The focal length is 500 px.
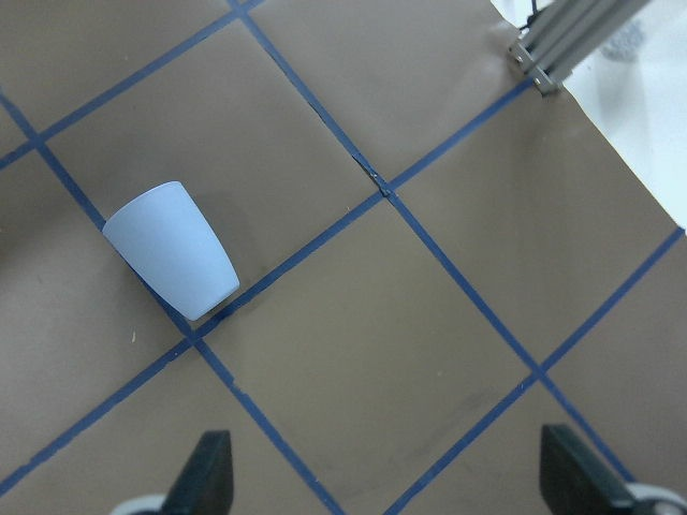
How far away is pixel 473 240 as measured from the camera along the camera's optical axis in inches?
20.38

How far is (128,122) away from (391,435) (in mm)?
395

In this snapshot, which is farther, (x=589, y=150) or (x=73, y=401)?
(x=589, y=150)

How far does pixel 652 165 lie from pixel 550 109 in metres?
0.174

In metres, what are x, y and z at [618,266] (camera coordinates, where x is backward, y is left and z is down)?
(-0.537, -0.296, 0.008)

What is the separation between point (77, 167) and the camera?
18.62 inches

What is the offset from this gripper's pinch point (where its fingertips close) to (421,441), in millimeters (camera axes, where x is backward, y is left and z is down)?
(-319, -61, 118)

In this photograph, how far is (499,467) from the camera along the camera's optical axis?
48.6 centimetres

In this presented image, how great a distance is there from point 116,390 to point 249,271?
15.9 cm

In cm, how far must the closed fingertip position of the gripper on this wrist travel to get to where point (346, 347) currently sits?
32.4

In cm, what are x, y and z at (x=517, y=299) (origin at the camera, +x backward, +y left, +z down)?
(-51.5, -17.9, 4.2)

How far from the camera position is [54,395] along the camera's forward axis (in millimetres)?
440

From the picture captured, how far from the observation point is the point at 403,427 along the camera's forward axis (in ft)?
1.571

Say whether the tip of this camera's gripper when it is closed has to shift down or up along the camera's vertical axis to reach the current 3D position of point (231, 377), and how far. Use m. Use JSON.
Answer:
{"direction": "down", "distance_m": 0.052}

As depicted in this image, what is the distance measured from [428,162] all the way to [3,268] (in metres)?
0.419

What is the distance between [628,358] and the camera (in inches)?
20.58

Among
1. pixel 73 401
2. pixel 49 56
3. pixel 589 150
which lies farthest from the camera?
pixel 589 150

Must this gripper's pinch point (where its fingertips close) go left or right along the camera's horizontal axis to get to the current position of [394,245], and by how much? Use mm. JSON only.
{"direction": "right", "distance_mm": 38}

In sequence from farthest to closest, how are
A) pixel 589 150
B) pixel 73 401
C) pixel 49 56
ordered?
pixel 589 150
pixel 49 56
pixel 73 401

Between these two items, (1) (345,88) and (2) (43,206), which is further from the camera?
(1) (345,88)

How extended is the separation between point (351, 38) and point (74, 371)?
428 millimetres

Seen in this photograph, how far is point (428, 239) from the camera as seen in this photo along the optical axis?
20.08 inches

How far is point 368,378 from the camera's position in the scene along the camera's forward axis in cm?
48.1

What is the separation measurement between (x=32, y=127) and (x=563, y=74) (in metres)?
0.539

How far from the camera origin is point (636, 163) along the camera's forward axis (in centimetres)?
61.5

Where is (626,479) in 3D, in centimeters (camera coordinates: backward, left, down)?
(-50.3, -28.6, 22.3)

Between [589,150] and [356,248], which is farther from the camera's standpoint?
[589,150]
